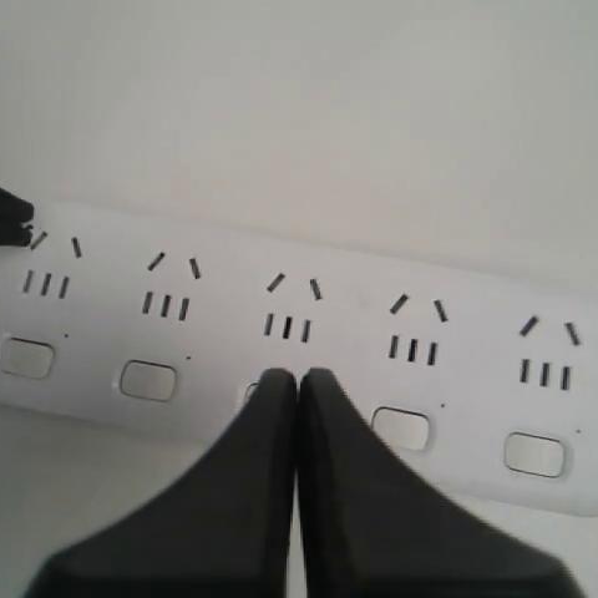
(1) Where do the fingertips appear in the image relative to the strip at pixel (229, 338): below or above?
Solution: below
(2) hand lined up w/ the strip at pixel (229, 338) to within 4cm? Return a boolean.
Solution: true
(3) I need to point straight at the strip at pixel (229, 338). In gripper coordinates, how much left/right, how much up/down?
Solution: left 2.1cm / down 2.1cm
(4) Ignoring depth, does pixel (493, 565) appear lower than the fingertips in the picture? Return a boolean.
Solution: true
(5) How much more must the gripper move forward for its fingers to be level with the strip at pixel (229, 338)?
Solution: ~8.9cm
